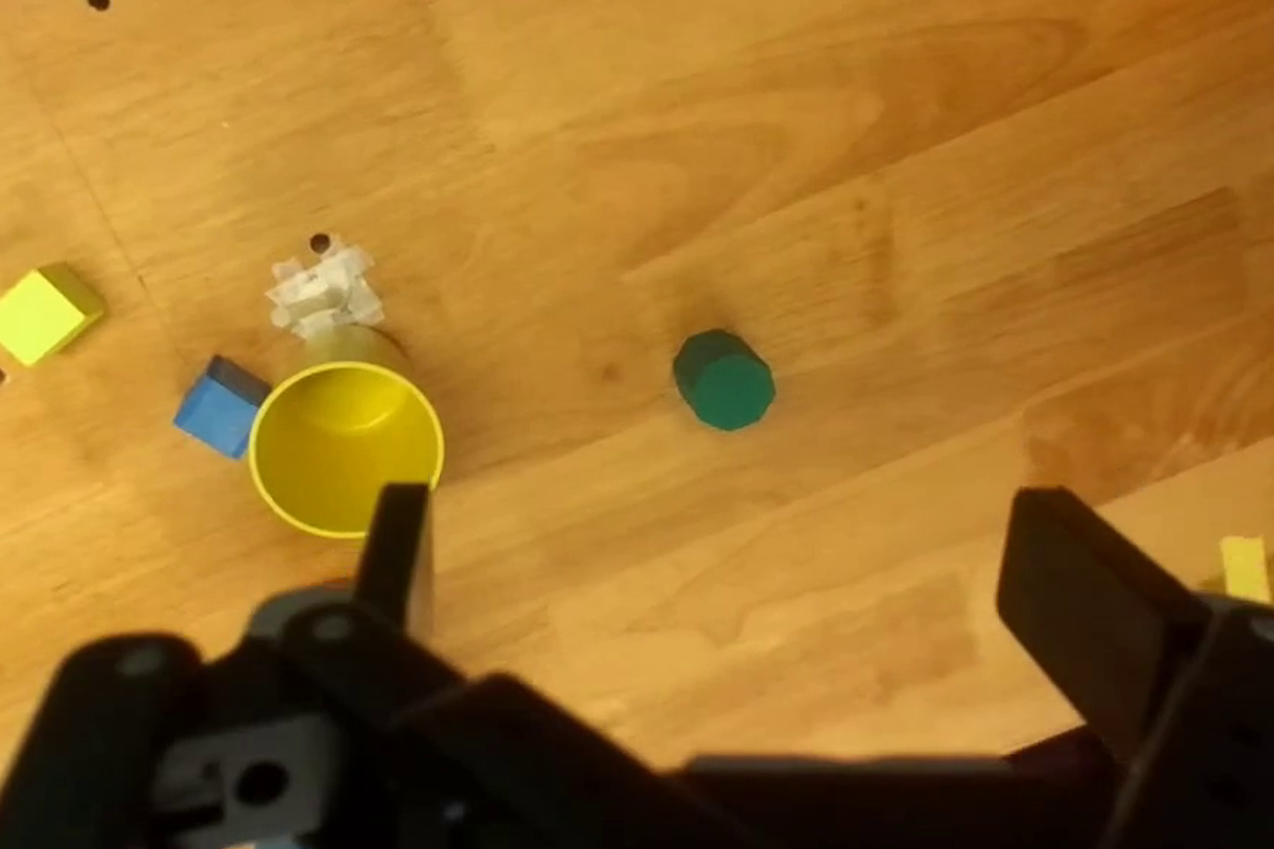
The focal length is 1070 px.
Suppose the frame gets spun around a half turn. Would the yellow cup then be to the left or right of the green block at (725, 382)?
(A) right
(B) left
(A)
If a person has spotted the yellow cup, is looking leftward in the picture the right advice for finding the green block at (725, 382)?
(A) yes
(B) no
(B)
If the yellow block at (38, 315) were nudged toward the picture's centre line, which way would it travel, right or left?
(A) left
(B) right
(B)
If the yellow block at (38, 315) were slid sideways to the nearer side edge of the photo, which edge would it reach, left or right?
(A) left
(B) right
(A)
